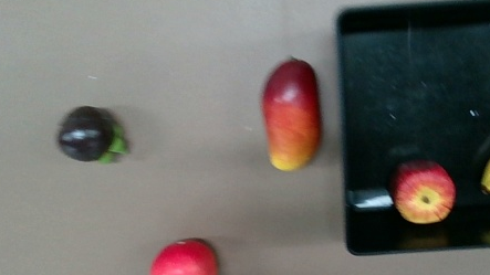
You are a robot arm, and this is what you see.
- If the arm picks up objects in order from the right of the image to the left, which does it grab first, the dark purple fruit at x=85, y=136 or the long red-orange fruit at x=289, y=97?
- The long red-orange fruit.
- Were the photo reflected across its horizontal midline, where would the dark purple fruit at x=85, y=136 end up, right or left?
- Left.
